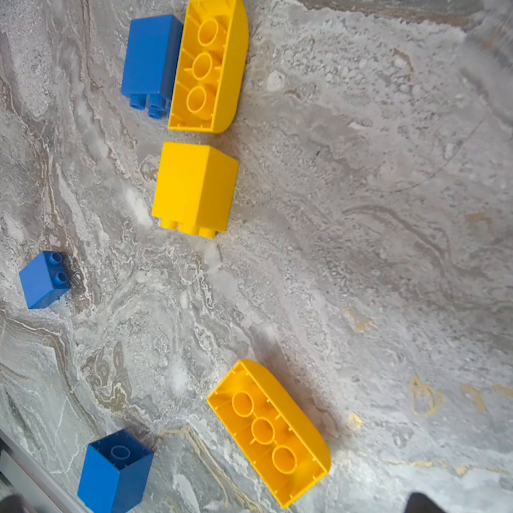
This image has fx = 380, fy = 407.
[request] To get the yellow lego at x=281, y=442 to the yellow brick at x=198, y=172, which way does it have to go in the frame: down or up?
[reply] Up
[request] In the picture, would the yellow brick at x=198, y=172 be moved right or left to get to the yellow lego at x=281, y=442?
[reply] Right
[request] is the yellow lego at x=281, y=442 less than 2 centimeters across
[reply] No
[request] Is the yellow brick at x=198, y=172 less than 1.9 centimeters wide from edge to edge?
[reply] No
